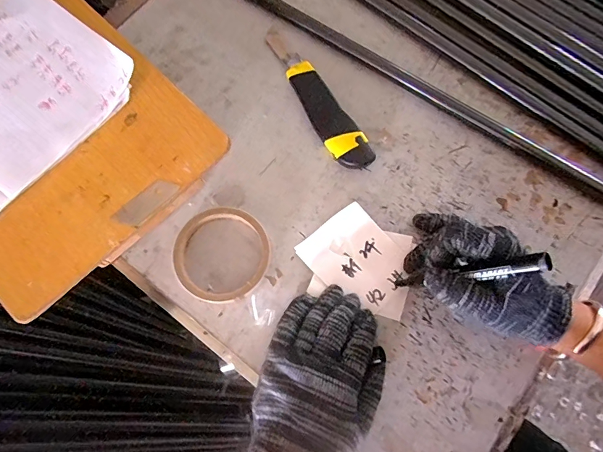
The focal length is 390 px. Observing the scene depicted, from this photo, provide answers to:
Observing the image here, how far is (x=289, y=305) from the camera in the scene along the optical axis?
363 mm

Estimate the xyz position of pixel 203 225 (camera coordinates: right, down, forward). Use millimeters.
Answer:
(-97, -1, 388)

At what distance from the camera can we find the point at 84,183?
0.289 m

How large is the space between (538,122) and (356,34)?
0.227 meters

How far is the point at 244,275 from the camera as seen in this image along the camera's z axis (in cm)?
38.5

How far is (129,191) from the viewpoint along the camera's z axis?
0.287 metres

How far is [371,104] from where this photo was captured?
43.2 centimetres

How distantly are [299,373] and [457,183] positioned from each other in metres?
0.251

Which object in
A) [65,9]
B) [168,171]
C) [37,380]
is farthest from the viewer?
[37,380]

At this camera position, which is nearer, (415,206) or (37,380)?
(415,206)

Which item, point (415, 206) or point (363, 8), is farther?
point (363, 8)

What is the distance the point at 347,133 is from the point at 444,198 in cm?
12.2

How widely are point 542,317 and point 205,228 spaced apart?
12.07 inches

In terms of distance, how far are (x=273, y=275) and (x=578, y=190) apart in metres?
0.330

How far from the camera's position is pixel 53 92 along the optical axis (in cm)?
30.5

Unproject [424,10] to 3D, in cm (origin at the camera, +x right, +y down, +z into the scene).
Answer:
(14.2, -25.0, 45.0)

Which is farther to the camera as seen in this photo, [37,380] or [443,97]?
[37,380]

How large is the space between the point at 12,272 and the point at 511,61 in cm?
50.7

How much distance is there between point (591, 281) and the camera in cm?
37.9

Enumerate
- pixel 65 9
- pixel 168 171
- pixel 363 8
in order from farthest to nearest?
1. pixel 363 8
2. pixel 65 9
3. pixel 168 171

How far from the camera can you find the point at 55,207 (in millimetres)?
285

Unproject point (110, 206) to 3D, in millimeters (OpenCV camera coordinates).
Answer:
(-139, -14, 285)

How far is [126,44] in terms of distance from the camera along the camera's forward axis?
12.46 inches
